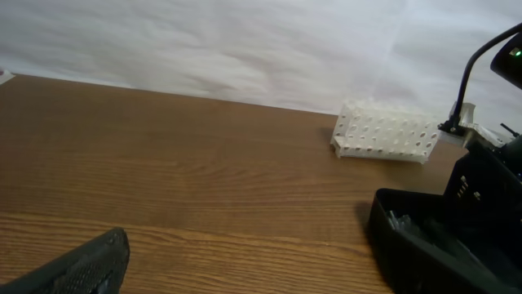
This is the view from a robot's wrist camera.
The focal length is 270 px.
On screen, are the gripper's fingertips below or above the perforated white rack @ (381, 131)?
below

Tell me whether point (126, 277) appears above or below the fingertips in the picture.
below

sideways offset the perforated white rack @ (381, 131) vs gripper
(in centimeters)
19.7cm right

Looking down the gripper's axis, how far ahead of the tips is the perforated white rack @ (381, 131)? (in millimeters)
about 369mm

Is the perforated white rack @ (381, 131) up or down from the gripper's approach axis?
down

